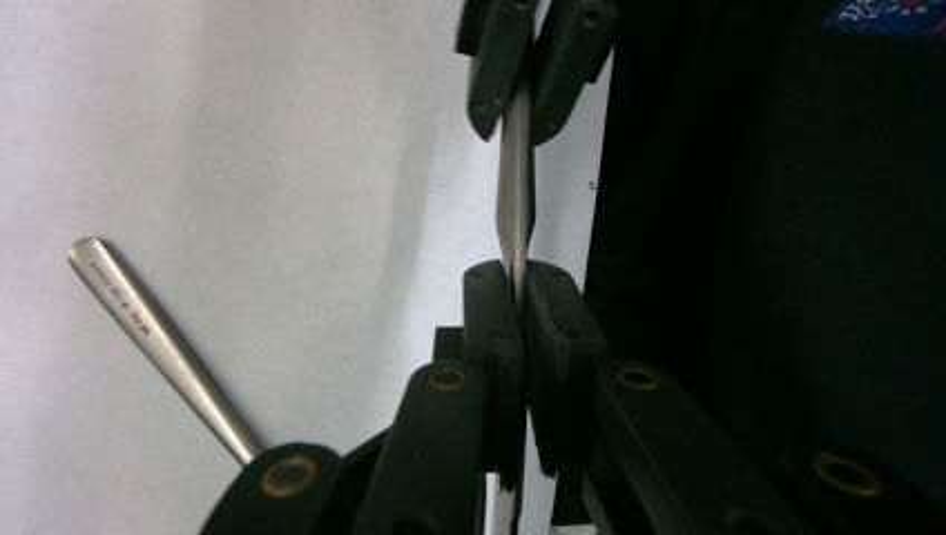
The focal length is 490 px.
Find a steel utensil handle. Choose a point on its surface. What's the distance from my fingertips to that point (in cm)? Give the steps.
Where the fingertips would meet: pixel (514, 299), depth: about 11.4 cm
Steel utensil handle: pixel (105, 275), depth: about 15.9 cm
Ahead = object depth - fingertip depth = 15.9 - 11.4 = 4.5 cm
Right of the fingertips: about -13.1 cm
Down from the fingertips: about -0.5 cm
Straight-line distance = sqrt(ahead^2 + right^2 + down^2) = sqrt(4.5^2 + (-13.1)^2 + (-0.5)^2) = 13.9 cm
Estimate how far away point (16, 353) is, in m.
0.16
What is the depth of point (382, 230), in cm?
16.5
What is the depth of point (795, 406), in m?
0.18
